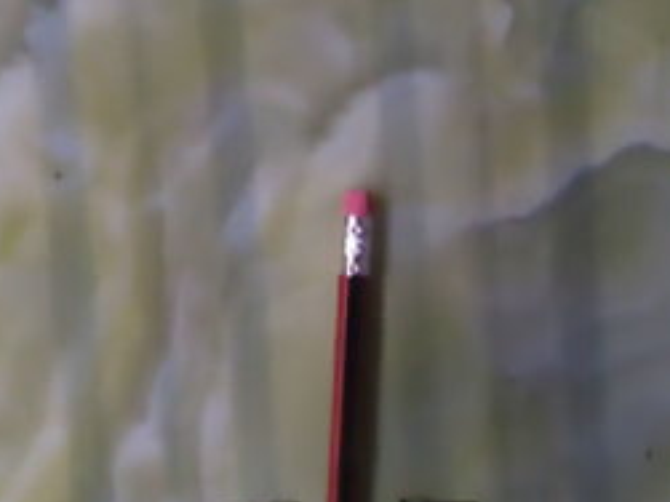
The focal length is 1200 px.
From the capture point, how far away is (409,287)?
286mm

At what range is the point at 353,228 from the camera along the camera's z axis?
0.930 ft

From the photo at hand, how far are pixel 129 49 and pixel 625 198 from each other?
122mm

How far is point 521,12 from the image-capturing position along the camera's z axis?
0.279 meters

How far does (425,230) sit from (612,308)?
0.158ft

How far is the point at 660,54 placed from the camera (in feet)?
0.917

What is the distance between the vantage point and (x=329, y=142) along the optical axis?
0.929 feet

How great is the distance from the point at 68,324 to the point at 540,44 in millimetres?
130

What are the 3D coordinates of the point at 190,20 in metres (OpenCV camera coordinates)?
(-0.034, -0.054, 0.281)

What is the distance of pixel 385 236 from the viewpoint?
285 millimetres

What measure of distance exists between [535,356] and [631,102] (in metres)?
0.064

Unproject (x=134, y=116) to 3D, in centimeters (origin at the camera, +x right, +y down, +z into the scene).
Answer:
(-4.7, -3.2, 28.3)

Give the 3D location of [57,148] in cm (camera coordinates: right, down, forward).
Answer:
(-6.5, -2.4, 28.4)

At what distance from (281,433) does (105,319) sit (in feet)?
0.164

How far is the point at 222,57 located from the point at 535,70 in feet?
0.241

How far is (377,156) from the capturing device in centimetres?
28.3

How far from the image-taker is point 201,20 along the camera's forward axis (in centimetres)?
28.1

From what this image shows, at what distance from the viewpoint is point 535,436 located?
0.289 meters
